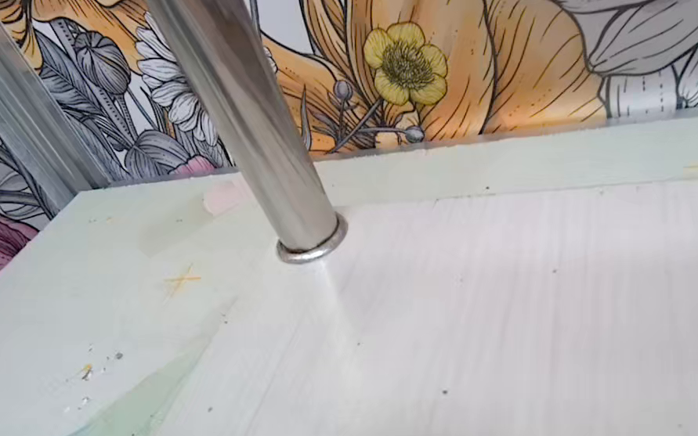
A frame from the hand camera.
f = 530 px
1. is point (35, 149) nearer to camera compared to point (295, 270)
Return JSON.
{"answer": false}
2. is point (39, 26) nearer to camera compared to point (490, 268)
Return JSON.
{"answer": false}
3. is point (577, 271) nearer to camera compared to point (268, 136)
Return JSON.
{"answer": true}
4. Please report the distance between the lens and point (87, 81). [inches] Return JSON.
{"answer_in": 20.6}
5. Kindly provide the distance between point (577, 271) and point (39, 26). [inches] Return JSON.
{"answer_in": 19.7}
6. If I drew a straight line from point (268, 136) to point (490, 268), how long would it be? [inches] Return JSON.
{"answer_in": 3.5}
